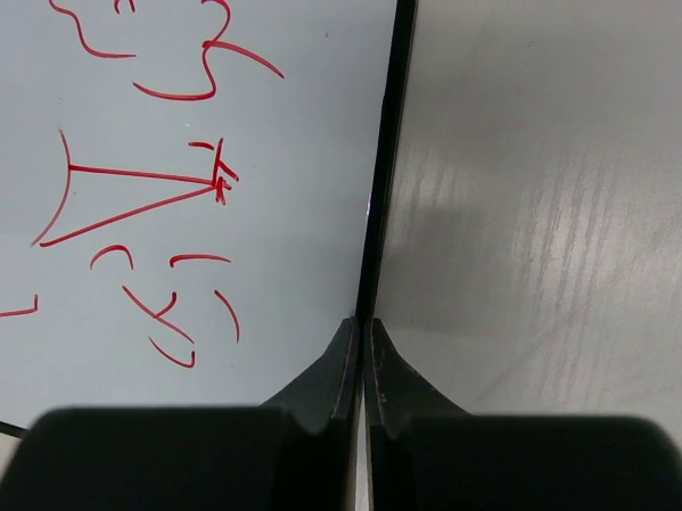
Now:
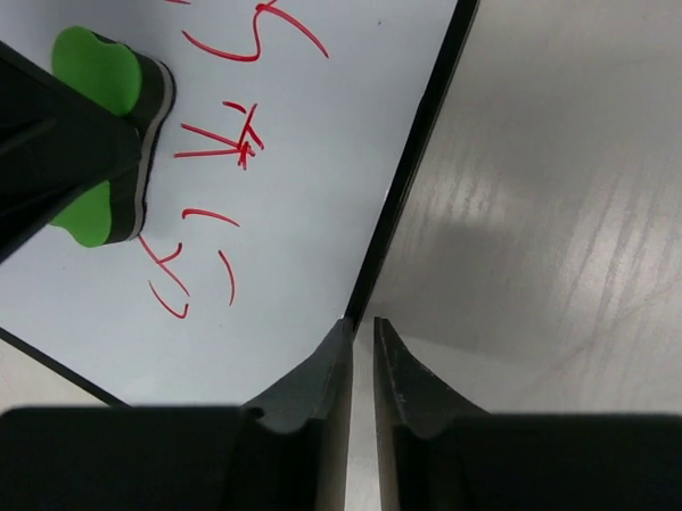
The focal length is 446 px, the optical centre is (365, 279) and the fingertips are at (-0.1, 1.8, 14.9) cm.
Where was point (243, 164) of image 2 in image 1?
[221, 199]
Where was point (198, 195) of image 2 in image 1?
[182, 240]
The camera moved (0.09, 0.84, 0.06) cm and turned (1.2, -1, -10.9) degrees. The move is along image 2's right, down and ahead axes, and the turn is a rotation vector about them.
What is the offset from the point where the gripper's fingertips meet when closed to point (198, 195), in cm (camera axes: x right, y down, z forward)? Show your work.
Same point in image 1: (182, 240)
Lens distortion: small
Without the rotation = (182, 240) rotated by (-1.2, 1, 10.9) degrees = (201, 217)
Shift in y = 217 - 195 = 22 px
Pixels from centre = 217 - 279 = -62 px
Depth = (focal length * move down - pixels from centre * move ahead) / shift = (446 * 0.84 - (-62) * 0.06) / 22 = (374.64 - (-3.72)) / 22 = 378.36 / 22 = 17.2 cm
Right of the camera = (x - centre x) * depth / focal length = (198 - 365) * 17.2 / 446 = -6.4 cm
Down from the camera = (y - centre y) * depth / focal length = (195 - 279) * 17.2 / 446 = -3.2 cm
Offset = (right, down, depth) - fingertips = (-6.4, -3.2, 17.2) - (-0.1, 1.8, 14.9) = (-6.3, -5.0, 2.3) cm
If I closed now, would that point be between the fingertips? no
